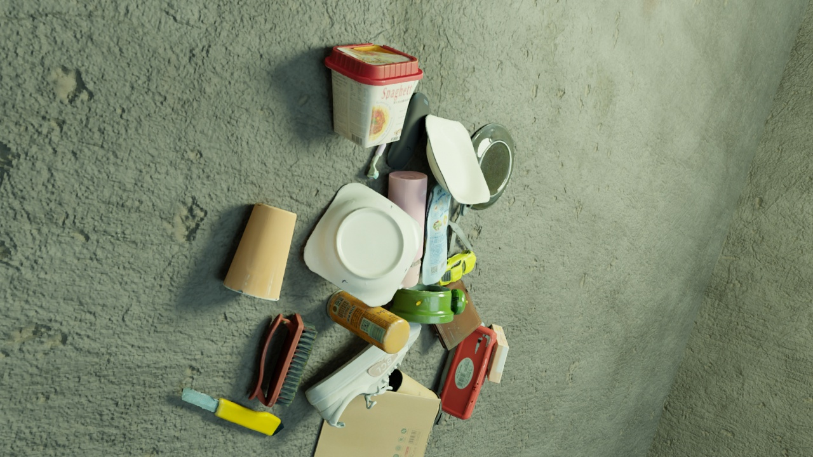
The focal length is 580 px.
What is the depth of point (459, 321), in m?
1.17
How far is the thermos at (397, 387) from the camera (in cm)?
113.4
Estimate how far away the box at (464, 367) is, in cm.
126.9
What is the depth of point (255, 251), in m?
0.77
